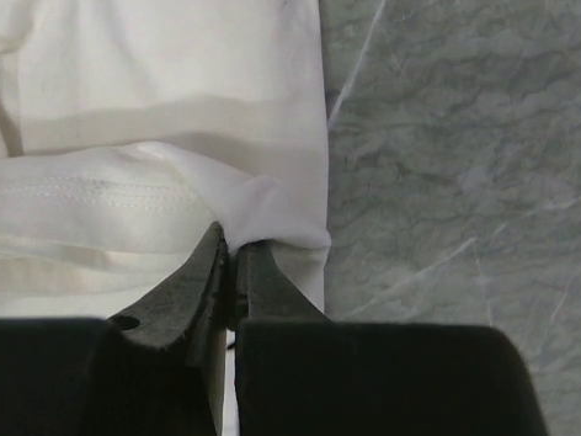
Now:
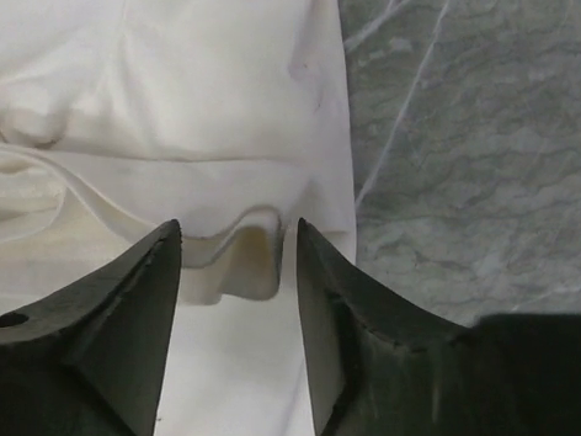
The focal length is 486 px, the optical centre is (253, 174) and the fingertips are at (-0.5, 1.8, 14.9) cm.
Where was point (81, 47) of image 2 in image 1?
out of view
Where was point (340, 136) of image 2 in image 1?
[309, 35]
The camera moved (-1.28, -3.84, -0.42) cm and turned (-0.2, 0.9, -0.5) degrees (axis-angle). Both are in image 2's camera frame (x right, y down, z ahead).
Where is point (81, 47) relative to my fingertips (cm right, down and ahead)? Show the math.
Match in image 1: out of view, so can't triangulate
Estimated depth ~ 16.3 cm
Right of the camera = (x - centre x) * depth / focal length = (81 - 253) * 16.3 / 486 = -5.8 cm
Down from the camera = (y - centre y) * depth / focal length = (47 - 174) * 16.3 / 486 = -4.3 cm
From the fingertips = (right, down, depth) - fingertips = (-5.8, -4.3, 16.3) - (-0.5, 1.8, 14.9) = (-5.3, -6.1, 1.4) cm
Is that point where the fingertips would close? no
